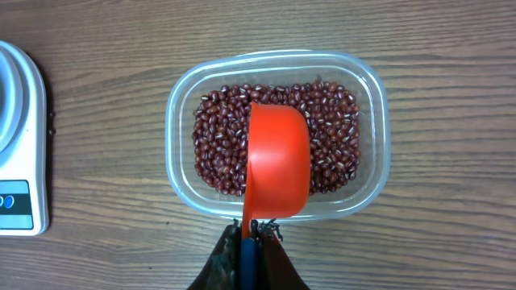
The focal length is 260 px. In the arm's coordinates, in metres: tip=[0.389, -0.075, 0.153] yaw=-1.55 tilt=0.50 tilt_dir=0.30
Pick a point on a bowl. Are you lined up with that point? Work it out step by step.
Bowl: at (284, 68)
Going straight down, the gripper lands at: (280, 187)
Offset right in the image: about 0.006 m
Offset up in the image: about 0.096 m
Image right, in the arm's axes = (cos(yaw), sin(yaw)) = (cos(-1.55), sin(-1.55)) = (0.021, -1.000)
Image up, in the arm's axes = (-sin(yaw), cos(yaw)) = (1.000, 0.021)
Move = offset right * image right + offset up * image up = 0.006 * (0.021, -1.000) + 0.096 * (1.000, 0.021) = (0.096, -0.004) m
Target = tip + move = (0.389, -0.075) + (0.096, -0.004) = (0.485, -0.079) m
Distance to move = sqrt(0.096^2 + (-0.004)^2) = 0.096 m
Lined up (within 0.02 m)? 0.096 >= 0.02, so no
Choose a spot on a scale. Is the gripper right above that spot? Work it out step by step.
Scale: at (24, 212)
Going straight down, the gripper lands at: (280, 187)
Offset right in the image: about -0.275 m
Offset up in the image: about -0.031 m
Image right, in the arm's axes = (cos(yaw), sin(yaw)) = (cos(-1.55), sin(-1.55)) = (0.021, -1.000)
Image up, in the arm's axes = (-sin(yaw), cos(yaw)) = (1.000, 0.021)
Move = offset right * image right + offset up * image up = -0.275 * (0.021, -1.000) + (-0.031) * (1.000, 0.021) = (-0.037, 0.274) m
Target = tip + move = (0.389, -0.075) + (-0.037, 0.274) = (0.352, 0.199) m
Distance to move = sqrt((-0.037)^2 + 0.274^2) = 0.276 m
Lined up (within 0.02 m)? 0.276 >= 0.02, so no
